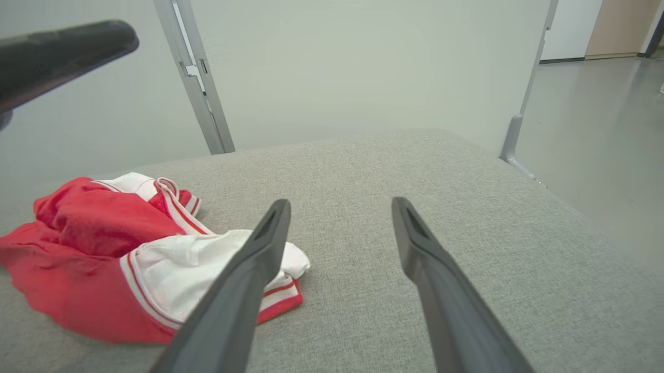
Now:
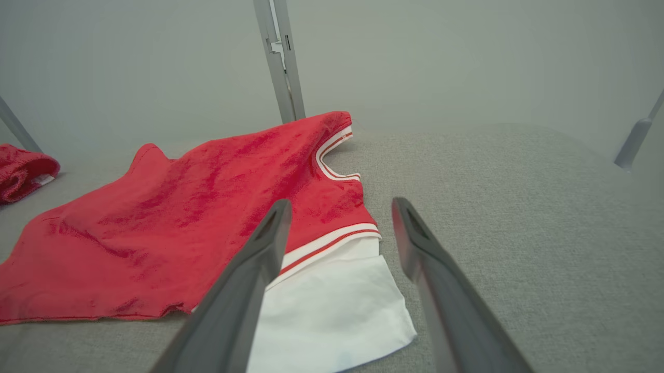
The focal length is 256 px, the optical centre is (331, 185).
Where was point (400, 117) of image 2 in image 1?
[322, 130]
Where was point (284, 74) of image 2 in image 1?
[203, 96]
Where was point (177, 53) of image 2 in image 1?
[78, 79]
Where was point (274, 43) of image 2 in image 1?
[189, 67]
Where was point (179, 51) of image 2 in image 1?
[81, 77]
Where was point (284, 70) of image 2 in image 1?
[203, 92]
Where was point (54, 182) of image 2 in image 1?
out of view
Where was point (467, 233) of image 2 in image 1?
[372, 219]
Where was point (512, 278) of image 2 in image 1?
hidden
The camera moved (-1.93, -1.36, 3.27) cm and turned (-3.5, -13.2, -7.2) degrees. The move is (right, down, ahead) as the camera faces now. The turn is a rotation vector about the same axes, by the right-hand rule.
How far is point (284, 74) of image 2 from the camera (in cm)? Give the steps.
In image 1: (203, 96)
Lens distortion: small
With the camera's turn undone = (203, 96) rotated by (3.5, 13.2, 7.2) degrees = (280, 75)
Parallax in x = 280 - 284 = -4 px, too small to triangulate
Depth: about 70.6 cm
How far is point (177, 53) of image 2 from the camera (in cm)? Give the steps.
In image 1: (78, 79)
Lens distortion: too large to triangulate
Depth: about 69.2 cm
